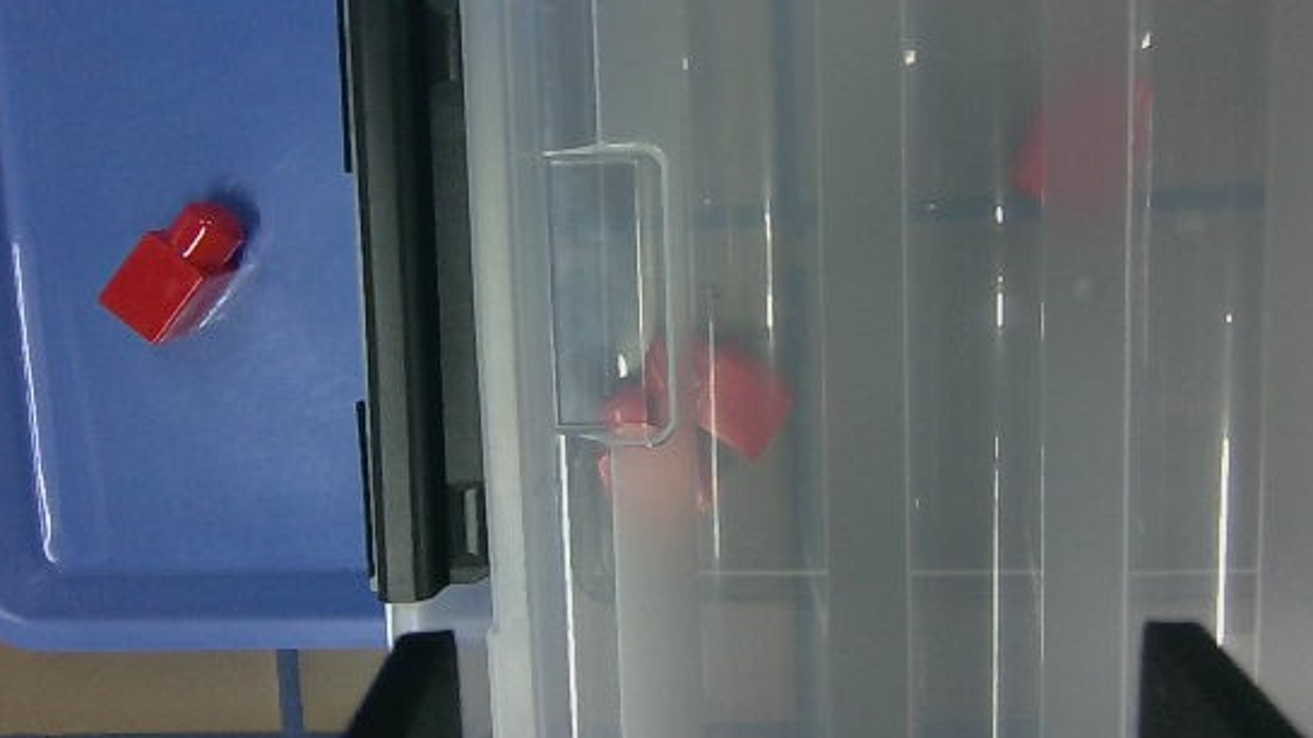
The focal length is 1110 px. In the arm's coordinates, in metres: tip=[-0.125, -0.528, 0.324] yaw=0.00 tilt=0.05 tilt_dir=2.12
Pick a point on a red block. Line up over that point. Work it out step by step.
Red block: at (169, 272)
Going straight down, the gripper lands at: (761, 330)
Error right in the image ≈ -0.243 m
Error up in the image ≈ 0.032 m
Image right, in the arm's axes = (cos(yaw), sin(yaw)) = (cos(0.00), sin(0.00)) = (1.000, 0.000)
Image up, in the arm's axes = (-sin(yaw), cos(yaw)) = (0.000, 1.000)
Move = error right × image right + error up × image up = -0.243 × (1.000, 0.000) + 0.032 × (0.000, 1.000) = (-0.243, 0.032) m
Target = tip + move = (-0.125, -0.528) + (-0.243, 0.032) = (-0.368, -0.496) m
Length of the move = √((-0.243)² + 0.032²) = 0.245 m
Lined up before the move (within 0.02 m)? 0.245 ≥ 0.02, so no
